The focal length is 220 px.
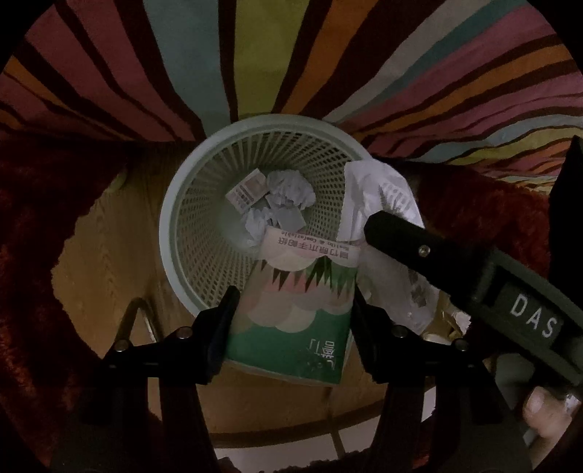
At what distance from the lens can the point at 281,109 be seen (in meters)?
0.167

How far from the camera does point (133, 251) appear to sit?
383mm

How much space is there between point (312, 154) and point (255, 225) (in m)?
0.181

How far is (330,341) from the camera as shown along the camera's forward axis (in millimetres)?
84

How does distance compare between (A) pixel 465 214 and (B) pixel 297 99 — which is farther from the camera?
(A) pixel 465 214

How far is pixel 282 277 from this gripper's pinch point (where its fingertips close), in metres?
0.036

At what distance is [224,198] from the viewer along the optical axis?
365mm

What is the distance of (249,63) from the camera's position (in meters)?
0.095

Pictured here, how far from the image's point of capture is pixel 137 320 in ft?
1.351

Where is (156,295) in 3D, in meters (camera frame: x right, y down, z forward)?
(-0.295, 0.130, 0.417)

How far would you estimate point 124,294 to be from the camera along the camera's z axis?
15.59 inches

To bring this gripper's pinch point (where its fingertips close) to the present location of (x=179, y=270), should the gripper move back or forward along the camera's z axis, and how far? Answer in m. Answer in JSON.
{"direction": "forward", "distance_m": 0.072}

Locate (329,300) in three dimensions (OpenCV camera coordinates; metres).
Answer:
(0.017, 0.028, 0.093)

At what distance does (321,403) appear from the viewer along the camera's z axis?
25.06 inches

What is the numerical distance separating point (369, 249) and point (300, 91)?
11.4 cm

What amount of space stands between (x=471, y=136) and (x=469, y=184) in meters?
0.116

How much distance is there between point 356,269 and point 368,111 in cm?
13.2

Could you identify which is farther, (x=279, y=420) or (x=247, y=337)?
(x=279, y=420)

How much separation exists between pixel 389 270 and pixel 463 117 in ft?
0.489

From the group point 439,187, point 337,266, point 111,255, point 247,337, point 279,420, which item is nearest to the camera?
point 247,337

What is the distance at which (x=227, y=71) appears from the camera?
0.326 ft

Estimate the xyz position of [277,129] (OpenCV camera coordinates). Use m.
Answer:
(-0.013, -0.101, 0.194)

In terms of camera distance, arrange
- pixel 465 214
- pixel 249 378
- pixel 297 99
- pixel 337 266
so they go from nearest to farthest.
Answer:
pixel 337 266 < pixel 297 99 < pixel 465 214 < pixel 249 378

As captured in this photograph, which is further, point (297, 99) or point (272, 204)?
point (272, 204)

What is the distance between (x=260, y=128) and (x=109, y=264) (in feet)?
1.466

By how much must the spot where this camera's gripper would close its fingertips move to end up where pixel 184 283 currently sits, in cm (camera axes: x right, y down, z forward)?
(-10.8, 1.3, 7.5)

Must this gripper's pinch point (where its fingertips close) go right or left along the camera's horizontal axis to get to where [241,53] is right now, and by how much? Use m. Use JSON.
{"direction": "left", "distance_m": 0.026}
